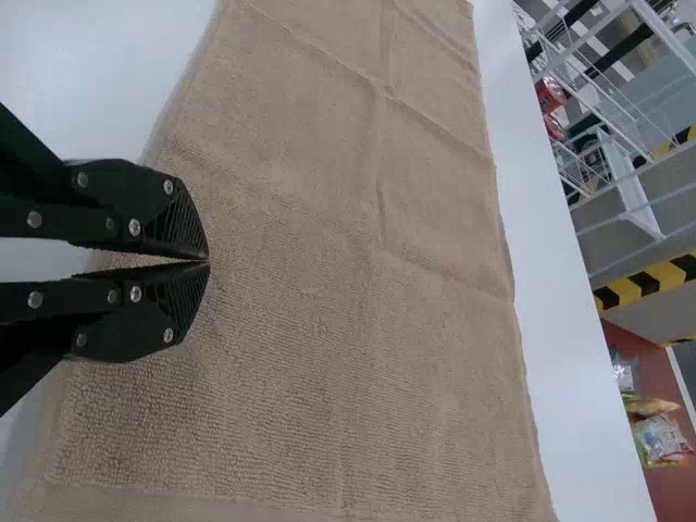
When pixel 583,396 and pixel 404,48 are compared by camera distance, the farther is pixel 404,48.
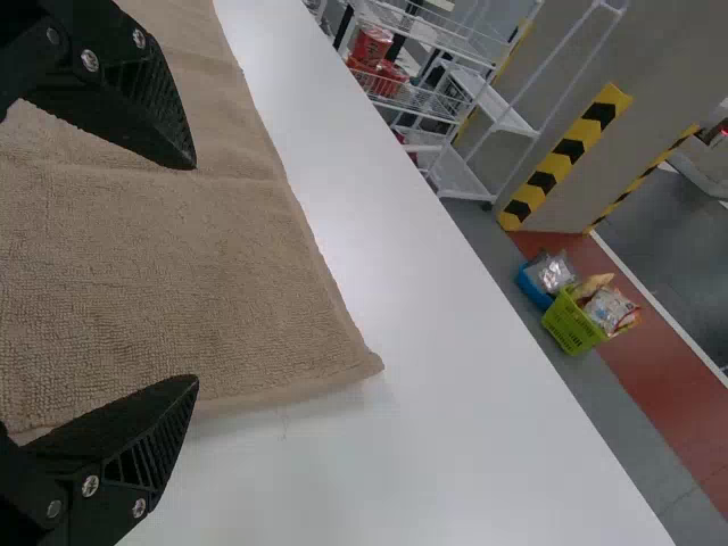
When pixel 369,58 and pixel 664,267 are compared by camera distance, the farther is pixel 664,267.
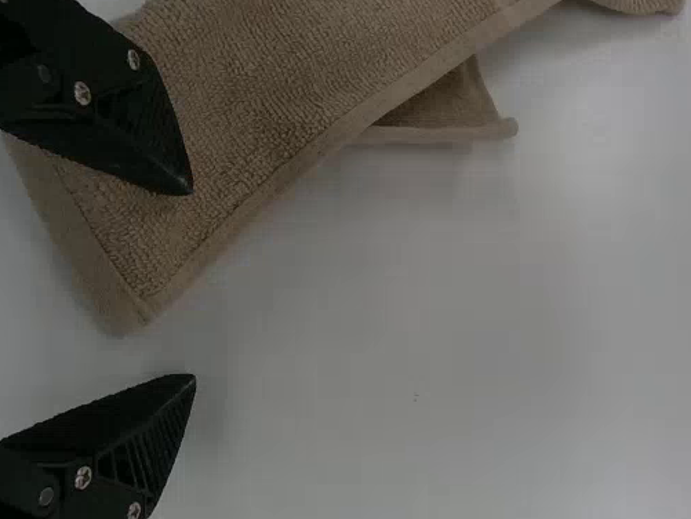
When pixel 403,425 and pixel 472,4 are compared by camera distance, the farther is pixel 472,4.
